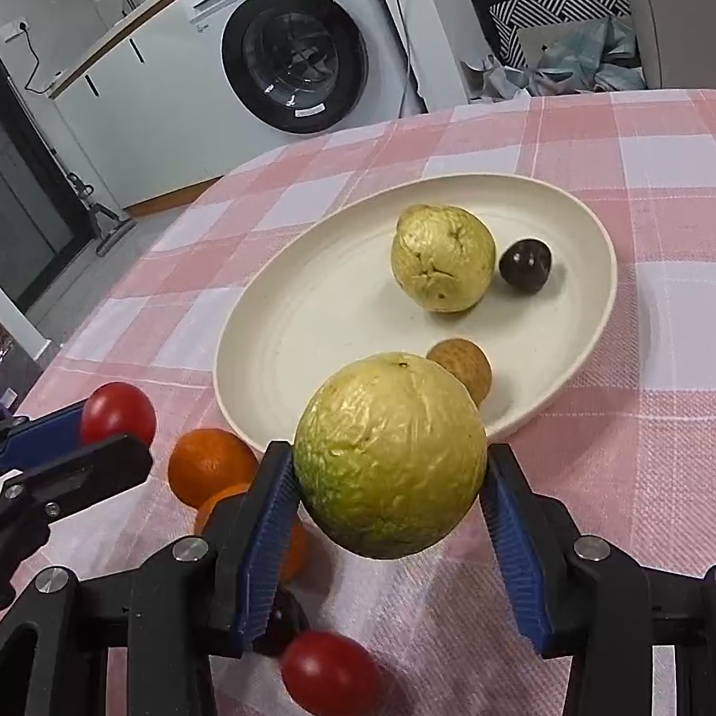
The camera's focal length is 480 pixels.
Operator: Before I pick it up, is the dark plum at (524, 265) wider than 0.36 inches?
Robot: Yep.
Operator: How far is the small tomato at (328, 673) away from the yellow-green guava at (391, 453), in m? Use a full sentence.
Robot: As the crow flies, the small tomato at (328, 673) to the yellow-green guava at (391, 453) is 0.073 meters.
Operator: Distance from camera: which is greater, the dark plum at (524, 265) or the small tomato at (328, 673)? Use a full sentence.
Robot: Between the dark plum at (524, 265) and the small tomato at (328, 673), the one lying at greater depth is the dark plum.
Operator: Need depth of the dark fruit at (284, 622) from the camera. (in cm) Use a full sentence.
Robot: The dark fruit at (284, 622) sits 13.0 centimeters from the camera.
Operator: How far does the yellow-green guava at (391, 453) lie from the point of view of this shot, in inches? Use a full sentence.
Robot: The camera is separated from the yellow-green guava at (391, 453) by 3.8 inches.
